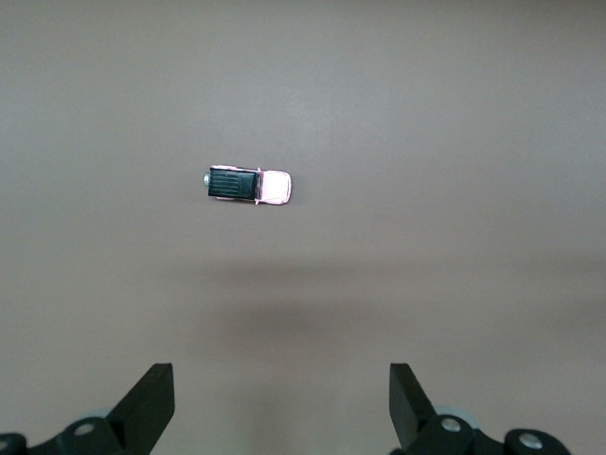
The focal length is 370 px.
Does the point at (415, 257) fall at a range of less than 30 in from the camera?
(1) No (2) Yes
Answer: (2) Yes
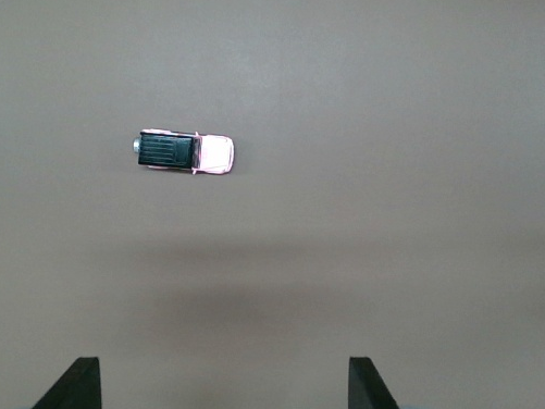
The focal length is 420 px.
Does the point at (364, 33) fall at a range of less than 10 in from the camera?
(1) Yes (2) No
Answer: (2) No
